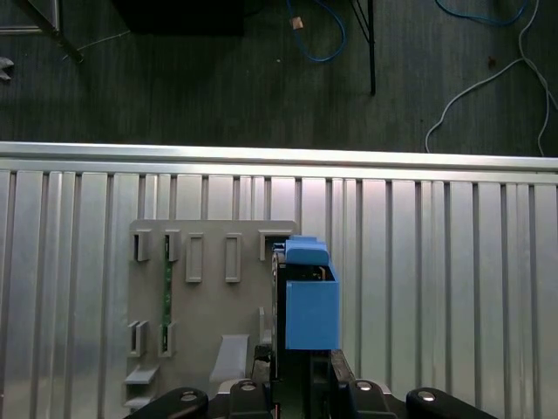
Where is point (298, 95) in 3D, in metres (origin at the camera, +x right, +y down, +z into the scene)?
(0.072, -0.443, 1.291)

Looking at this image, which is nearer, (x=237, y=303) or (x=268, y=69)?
(x=237, y=303)

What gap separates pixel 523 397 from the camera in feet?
1.464

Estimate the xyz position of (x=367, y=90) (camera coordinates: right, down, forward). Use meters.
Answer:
(0.335, -0.469, 1.306)

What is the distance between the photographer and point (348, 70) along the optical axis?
4.286 feet

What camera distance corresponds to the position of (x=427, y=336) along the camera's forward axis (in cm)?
44.4

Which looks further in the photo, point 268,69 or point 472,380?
point 268,69

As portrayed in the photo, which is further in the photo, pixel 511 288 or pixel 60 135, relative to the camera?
pixel 60 135

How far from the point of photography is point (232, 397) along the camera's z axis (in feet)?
0.339

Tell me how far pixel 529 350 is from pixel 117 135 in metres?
1.307

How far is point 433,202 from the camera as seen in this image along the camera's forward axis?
0.455m

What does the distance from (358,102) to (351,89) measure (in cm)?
5.7

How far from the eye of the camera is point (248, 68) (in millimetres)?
1288

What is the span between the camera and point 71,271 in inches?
16.56

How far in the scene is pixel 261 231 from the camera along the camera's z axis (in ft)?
1.376

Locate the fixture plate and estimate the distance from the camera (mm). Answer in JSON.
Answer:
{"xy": [200, 296], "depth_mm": 419}

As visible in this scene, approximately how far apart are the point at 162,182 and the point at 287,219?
164 millimetres

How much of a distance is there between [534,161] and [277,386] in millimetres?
501
